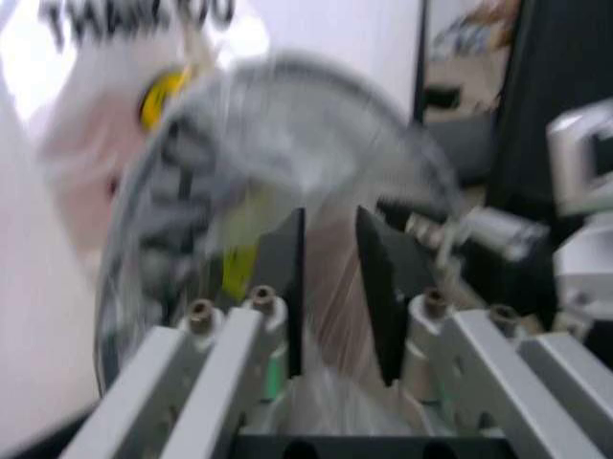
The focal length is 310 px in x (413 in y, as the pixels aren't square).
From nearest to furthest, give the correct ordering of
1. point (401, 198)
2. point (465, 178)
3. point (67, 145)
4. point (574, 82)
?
point (401, 198)
point (67, 145)
point (574, 82)
point (465, 178)

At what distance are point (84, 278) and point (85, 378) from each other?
14.3 centimetres

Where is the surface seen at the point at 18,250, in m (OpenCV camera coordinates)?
(-0.340, 0.016, 0.366)

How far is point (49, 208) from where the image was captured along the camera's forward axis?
0.372m

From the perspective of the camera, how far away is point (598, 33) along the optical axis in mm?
519

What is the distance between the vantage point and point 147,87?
0.379 metres

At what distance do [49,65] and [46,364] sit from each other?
0.297 meters

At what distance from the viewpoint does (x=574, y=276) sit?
0.541 feet

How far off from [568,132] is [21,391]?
0.608 metres

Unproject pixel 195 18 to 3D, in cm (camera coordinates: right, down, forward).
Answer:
(-12.1, -17.7, 34.3)

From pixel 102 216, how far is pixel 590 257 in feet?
1.508

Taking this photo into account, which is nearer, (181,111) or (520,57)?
(181,111)

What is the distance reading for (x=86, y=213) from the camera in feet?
1.219

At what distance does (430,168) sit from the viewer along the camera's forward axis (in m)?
0.231

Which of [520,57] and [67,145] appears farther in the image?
[520,57]

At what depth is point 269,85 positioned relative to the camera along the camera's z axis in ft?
0.631

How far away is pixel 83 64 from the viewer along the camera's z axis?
328 millimetres

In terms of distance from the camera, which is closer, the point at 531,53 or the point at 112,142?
the point at 112,142

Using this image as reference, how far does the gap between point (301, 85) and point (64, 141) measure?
0.294 metres

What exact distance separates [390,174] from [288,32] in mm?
321

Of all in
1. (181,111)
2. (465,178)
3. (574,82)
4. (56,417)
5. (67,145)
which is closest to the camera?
(181,111)

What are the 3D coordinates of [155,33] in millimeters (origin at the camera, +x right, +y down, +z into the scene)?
(-180, -179, 373)

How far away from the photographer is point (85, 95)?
0.336 m
